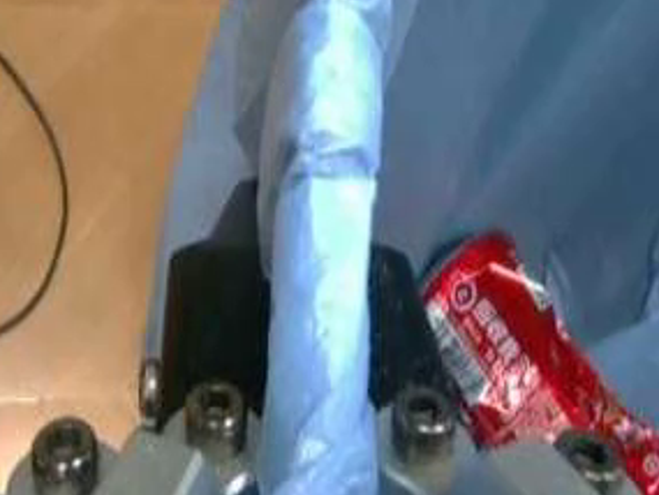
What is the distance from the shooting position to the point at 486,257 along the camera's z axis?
252 mm

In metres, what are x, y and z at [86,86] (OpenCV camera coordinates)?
(-0.316, -0.159, 0.949)

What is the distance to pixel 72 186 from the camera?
91.0 centimetres

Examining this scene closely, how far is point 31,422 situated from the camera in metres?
0.83

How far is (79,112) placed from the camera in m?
0.94

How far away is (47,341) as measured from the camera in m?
0.86

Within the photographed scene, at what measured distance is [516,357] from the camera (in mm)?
250

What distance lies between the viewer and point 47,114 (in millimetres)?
925

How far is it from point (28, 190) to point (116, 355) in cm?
19.2

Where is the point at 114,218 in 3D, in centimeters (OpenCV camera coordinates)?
(-26.8, -2.8, 91.5)

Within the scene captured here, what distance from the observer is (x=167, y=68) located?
986mm

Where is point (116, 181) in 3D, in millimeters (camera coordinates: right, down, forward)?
(-269, -63, 929)

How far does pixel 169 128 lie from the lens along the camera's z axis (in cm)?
95.6
